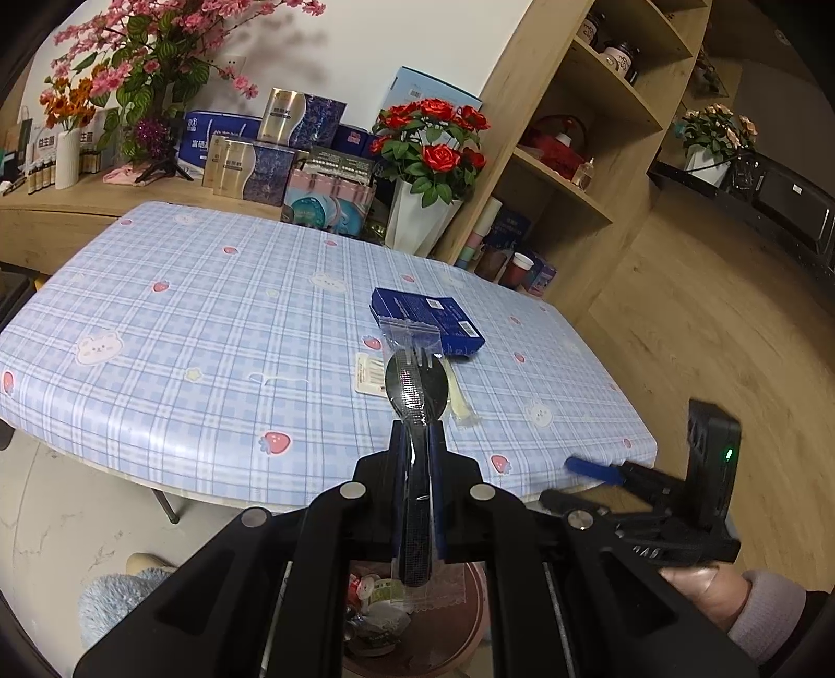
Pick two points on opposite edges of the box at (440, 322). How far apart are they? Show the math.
True size ~ 18.6 cm
Edge pixels: (373, 291), (484, 342)
Apparent size = sqrt((484 - 373)**2 + (342 - 291)**2) = 122 px
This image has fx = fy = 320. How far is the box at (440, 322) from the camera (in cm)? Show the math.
Distance from the camera = focal length * true size / apparent size = 320 * 18.6 / 122 = 48.8 cm
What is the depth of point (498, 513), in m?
0.069
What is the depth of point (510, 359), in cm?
57.2
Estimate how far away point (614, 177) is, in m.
0.771
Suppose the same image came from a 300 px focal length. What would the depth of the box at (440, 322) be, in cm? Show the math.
Distance from the camera = focal length * true size / apparent size = 300 * 18.6 / 122 = 45.7 cm
